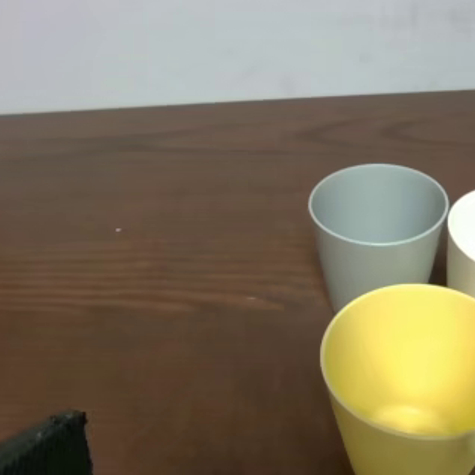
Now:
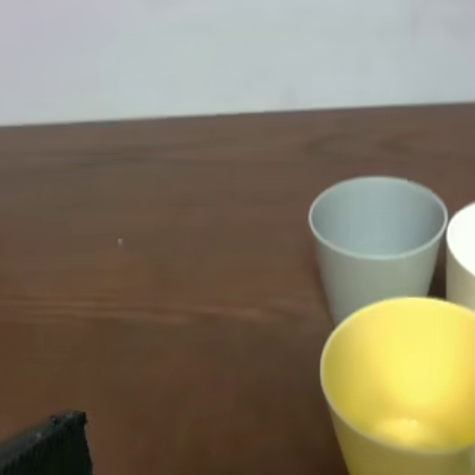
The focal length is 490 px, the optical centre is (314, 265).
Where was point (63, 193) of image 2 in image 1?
[62, 181]
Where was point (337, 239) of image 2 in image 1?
[337, 227]
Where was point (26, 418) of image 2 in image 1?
[26, 406]
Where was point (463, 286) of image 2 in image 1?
[464, 273]
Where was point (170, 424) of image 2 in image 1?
[170, 411]
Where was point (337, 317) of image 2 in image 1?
[337, 305]
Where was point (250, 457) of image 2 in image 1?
[250, 444]
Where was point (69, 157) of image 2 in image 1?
[68, 145]
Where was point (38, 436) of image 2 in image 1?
on the gripper
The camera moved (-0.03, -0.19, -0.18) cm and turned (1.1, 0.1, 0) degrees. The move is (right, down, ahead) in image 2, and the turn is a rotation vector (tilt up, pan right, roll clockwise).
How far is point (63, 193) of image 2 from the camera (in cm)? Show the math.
In image 1: (62, 181)
Lens distortion: small
With the camera's turn undone = (62, 181) rotated by (-1.1, -0.1, 0) degrees = (62, 191)
Disparity in y = 191 - 193 = -2 px, too small to triangulate
Depth by eye ≈ 47.4 cm
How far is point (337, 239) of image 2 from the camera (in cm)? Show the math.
In image 1: (337, 227)
Lens distortion: small
With the camera's turn undone = (337, 227) rotated by (-1.1, -0.1, 0) degrees = (336, 236)
Disparity in y = 236 - 239 = -3 px, too small to triangulate
Depth by eye ≈ 31.0 cm
